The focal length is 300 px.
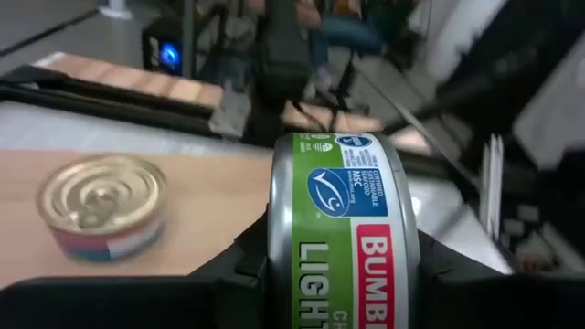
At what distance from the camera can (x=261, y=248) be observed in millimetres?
71

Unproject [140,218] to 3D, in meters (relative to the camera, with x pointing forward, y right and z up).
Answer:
(0.214, -0.112, -0.038)

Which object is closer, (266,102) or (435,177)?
(266,102)

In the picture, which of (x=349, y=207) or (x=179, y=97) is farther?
(x=179, y=97)

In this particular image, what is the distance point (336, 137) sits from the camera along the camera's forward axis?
8.7 centimetres

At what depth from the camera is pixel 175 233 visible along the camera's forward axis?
0.261 m

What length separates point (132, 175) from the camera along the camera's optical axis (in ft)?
0.769

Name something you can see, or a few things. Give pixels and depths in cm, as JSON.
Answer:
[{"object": "tuna can", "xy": [343, 233], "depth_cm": 6.5}]

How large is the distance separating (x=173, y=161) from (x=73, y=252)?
0.143 metres

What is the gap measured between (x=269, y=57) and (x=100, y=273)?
0.293m

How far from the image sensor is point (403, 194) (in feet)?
0.237

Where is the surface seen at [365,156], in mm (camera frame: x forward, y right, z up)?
(79, 19, 3)

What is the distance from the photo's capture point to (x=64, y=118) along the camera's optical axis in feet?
1.360

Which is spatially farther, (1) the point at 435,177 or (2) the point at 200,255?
(1) the point at 435,177

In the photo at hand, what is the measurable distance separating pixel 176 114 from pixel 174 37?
4.851ft

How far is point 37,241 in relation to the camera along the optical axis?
0.223 metres

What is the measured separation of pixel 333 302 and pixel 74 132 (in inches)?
18.18

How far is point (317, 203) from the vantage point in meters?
0.069
